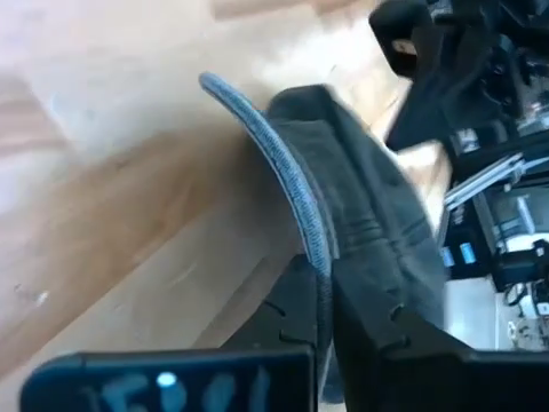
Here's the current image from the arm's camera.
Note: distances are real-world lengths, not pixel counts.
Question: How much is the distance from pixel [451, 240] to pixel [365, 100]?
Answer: about 388 mm

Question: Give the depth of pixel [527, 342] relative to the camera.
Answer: about 3074 mm

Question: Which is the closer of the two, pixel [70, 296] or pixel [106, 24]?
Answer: pixel [70, 296]

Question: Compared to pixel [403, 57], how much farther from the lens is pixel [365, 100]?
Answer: about 143 mm

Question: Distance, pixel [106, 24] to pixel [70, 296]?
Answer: about 124 mm

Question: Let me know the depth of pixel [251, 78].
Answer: about 259 mm

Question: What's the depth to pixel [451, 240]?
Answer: about 678 mm

